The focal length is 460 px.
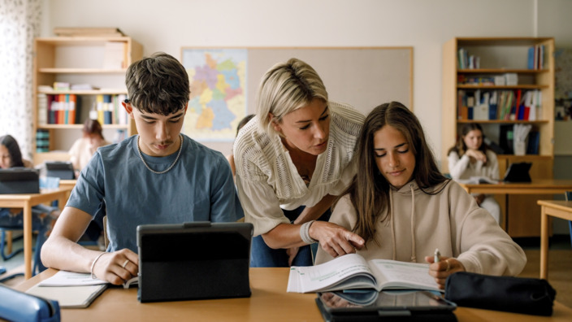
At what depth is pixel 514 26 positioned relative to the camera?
5.11 meters

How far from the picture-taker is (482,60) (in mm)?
5102

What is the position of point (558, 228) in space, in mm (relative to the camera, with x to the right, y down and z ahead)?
(3020, 752, 5121)

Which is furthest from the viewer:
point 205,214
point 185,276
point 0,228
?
point 0,228

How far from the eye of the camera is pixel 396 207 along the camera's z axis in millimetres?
1540

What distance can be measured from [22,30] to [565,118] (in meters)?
5.91

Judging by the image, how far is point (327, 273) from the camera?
1.14 meters

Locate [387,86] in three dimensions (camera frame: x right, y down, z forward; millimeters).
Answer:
(1102, -810, 5035)

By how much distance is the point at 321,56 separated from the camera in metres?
5.05

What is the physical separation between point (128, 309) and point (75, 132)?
475cm

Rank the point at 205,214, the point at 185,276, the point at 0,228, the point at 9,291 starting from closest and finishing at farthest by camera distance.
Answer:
the point at 9,291, the point at 185,276, the point at 205,214, the point at 0,228

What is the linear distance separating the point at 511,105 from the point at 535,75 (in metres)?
0.56

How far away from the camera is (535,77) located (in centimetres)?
510

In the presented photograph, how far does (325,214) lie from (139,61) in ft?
3.41

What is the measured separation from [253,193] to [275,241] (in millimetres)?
191

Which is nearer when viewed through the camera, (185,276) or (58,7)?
(185,276)

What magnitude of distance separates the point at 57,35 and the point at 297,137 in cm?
453

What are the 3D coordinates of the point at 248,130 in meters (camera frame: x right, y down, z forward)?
(-0.14, -0.11, 1.70)

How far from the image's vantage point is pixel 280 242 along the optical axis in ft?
5.43

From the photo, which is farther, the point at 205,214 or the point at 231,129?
the point at 231,129

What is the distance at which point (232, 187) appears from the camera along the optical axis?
1461 millimetres

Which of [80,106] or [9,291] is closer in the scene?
[9,291]

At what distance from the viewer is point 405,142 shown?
4.88ft
